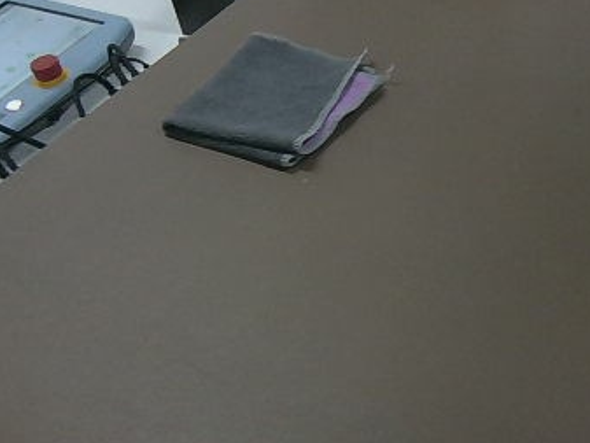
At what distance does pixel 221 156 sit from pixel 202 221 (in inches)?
2.59

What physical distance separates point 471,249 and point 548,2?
28.9 cm

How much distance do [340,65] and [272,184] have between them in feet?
0.425

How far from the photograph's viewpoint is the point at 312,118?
1.882ft

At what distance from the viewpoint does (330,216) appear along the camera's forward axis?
51.2 centimetres

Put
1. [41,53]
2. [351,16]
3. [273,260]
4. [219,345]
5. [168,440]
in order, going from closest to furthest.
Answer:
[168,440], [219,345], [273,260], [351,16], [41,53]

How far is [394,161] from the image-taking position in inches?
21.21

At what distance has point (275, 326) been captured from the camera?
0.455m

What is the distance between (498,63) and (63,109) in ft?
1.437

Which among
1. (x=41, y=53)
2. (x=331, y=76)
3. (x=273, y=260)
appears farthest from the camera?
(x=41, y=53)

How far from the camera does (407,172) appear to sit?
1.735 ft

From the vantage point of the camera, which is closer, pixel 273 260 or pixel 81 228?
pixel 273 260

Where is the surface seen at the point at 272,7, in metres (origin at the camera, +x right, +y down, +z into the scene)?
(-0.020, -0.190, 0.728)

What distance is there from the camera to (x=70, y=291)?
20.08 inches

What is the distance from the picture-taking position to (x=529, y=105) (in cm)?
55.5

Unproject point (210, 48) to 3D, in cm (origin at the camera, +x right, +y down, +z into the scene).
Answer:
(-7.0, -14.6, 69.5)

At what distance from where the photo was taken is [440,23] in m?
0.657

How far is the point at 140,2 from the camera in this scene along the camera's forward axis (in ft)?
3.351

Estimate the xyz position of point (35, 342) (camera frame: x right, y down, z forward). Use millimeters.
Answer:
(-146, 69, 484)

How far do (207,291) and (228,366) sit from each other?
6.0 cm

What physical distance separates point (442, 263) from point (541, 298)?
0.204 ft

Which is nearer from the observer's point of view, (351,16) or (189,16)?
(351,16)

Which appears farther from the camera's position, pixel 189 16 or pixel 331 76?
pixel 189 16
